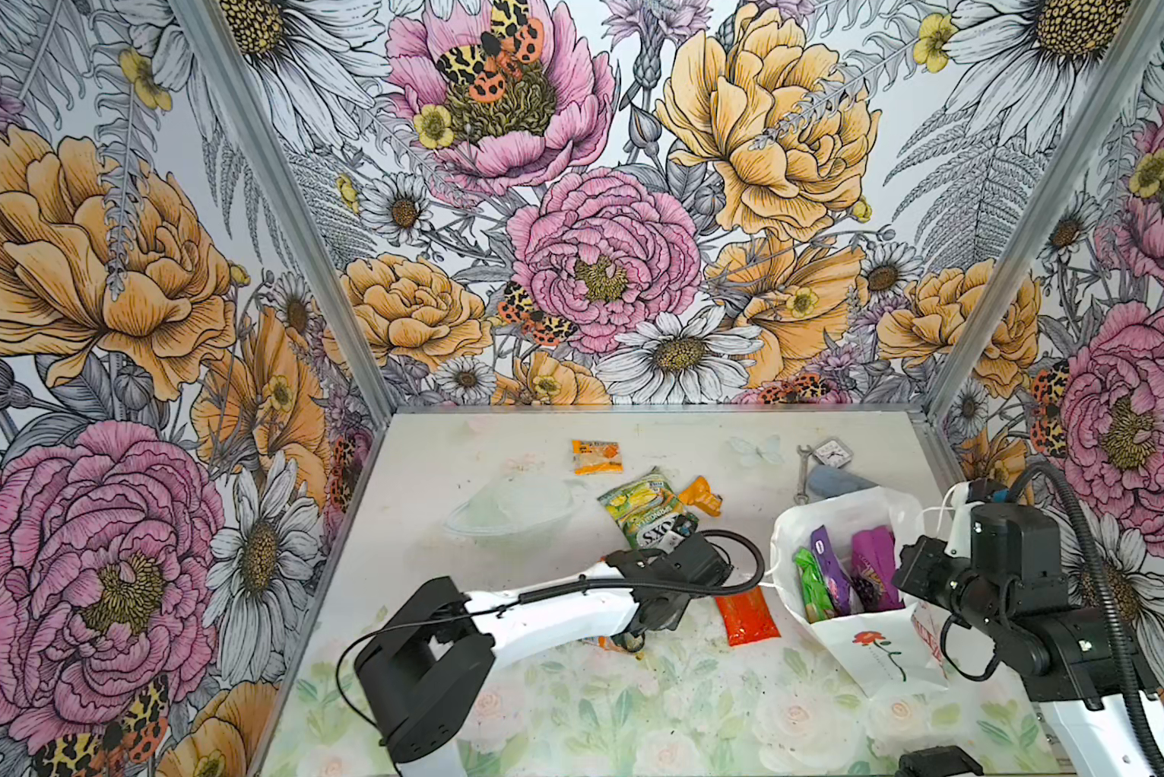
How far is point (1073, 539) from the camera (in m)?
0.900
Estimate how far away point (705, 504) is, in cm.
106.1
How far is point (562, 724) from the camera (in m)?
0.830
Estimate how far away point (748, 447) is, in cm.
117.7
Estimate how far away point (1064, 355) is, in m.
0.915
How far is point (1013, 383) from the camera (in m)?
1.038
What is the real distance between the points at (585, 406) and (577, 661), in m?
0.572
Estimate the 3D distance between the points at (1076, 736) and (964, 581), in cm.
16.2
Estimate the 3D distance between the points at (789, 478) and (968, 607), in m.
0.582
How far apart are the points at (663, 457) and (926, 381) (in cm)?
59.8
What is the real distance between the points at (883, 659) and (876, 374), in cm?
66.3
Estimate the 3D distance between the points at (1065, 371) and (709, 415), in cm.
61.9
